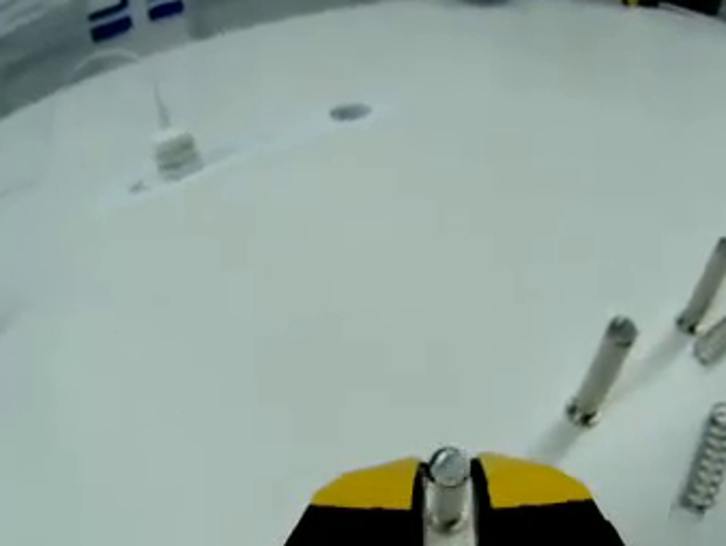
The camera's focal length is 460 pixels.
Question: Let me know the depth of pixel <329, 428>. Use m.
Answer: 0.188 m

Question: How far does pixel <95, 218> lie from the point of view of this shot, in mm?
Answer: 332 mm

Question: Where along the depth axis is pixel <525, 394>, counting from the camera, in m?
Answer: 0.188 m

